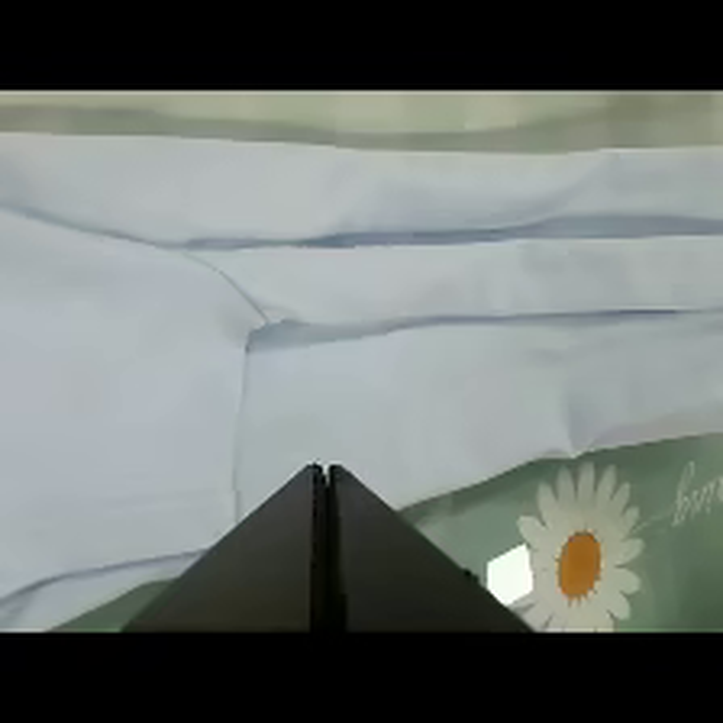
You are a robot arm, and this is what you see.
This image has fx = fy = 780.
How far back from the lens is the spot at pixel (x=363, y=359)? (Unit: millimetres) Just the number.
348
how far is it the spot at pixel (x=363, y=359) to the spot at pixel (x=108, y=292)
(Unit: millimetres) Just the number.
119
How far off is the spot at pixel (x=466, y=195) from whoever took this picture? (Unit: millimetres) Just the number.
384
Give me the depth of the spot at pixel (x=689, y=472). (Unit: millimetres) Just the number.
501
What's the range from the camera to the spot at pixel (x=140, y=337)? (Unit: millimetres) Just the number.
287
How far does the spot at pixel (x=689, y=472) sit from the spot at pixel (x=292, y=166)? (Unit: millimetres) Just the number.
338
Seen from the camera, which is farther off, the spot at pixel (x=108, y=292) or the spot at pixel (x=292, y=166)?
spot at pixel (x=292, y=166)
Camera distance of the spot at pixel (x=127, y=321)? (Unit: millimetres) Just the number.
284
